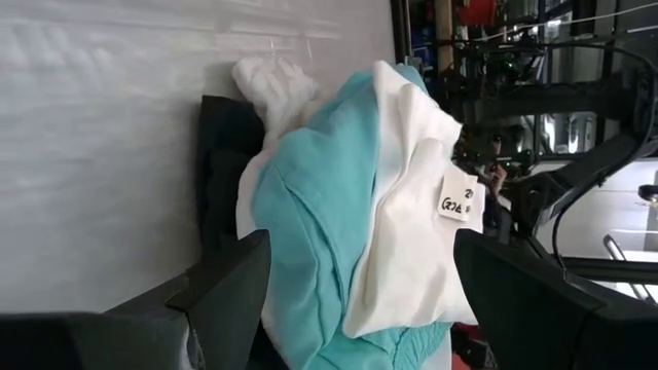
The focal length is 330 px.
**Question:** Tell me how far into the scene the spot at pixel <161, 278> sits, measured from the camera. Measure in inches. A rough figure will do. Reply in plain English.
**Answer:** The camera is 7 inches from the spot at pixel <161, 278>.

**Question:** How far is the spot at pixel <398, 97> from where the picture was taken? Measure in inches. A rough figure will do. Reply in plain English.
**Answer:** Roughly 8 inches.

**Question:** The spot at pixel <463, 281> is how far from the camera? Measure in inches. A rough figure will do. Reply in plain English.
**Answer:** The depth is 4 inches.

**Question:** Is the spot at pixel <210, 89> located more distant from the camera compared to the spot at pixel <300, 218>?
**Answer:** Yes

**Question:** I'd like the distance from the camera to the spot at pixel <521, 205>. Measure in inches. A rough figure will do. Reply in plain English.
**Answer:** 19 inches.

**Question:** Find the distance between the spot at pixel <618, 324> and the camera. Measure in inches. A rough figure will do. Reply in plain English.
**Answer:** 2 inches or so.

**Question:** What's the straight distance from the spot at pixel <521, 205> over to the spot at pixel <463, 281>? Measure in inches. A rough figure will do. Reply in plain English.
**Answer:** Best guess: 18 inches.

